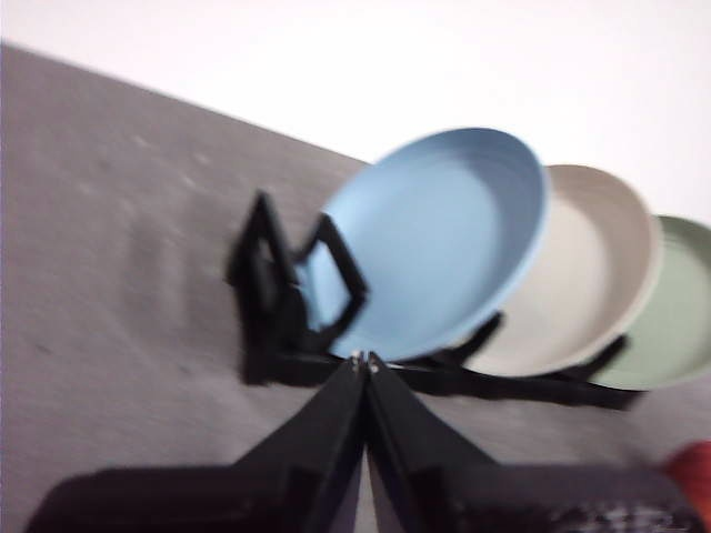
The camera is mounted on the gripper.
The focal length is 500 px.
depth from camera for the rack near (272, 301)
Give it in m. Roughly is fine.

Looks like 0.30 metres.

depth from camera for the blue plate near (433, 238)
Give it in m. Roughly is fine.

Looks like 0.38 metres.

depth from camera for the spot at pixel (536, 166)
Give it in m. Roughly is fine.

Looks like 0.34 metres.

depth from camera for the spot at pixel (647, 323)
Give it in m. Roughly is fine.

Looks like 0.49 metres.

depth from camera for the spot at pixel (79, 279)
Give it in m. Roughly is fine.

Looks like 0.32 metres.

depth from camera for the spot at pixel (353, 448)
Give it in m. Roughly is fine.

Looks like 0.10 metres.

